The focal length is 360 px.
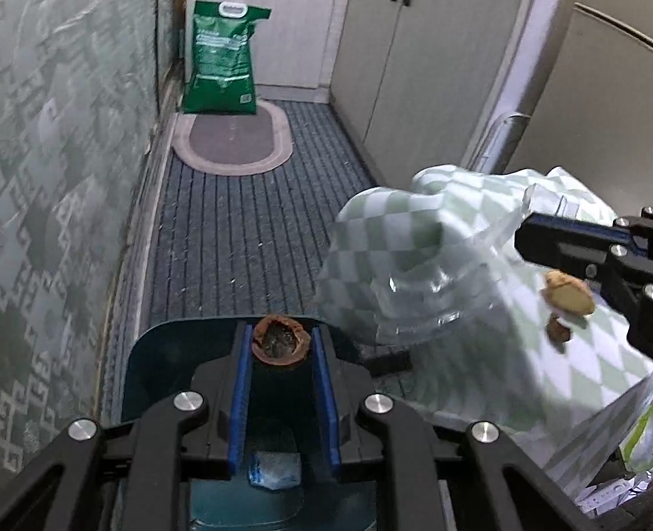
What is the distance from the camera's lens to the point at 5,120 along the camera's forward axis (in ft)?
0.526

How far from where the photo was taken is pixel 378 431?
7.6cm

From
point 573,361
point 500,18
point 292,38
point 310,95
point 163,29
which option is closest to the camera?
point 573,361

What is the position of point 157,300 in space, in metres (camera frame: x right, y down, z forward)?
(-0.326, 0.072, 0.637)

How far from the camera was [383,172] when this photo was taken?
0.976 m

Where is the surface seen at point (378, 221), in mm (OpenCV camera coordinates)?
(44, -36, 298)

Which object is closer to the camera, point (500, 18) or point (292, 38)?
point (500, 18)

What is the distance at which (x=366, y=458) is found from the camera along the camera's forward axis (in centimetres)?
7.0

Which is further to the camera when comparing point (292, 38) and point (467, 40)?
point (292, 38)

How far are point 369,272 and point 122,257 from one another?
43.3cm

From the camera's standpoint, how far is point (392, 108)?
88.4cm

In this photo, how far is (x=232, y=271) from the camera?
28.57 inches

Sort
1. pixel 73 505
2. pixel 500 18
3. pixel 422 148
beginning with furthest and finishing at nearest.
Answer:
pixel 422 148
pixel 500 18
pixel 73 505

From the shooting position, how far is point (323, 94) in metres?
1.357

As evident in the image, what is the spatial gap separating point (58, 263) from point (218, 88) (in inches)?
39.87

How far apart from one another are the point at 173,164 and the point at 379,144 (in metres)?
0.595

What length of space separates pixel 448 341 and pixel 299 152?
3.098ft

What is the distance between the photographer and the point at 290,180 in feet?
3.204

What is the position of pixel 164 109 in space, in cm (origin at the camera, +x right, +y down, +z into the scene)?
(-47.5, -46.8, 91.2)

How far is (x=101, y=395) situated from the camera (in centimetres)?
37.2

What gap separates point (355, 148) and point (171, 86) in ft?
2.217

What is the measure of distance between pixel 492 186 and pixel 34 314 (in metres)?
0.423

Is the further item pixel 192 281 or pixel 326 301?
pixel 192 281
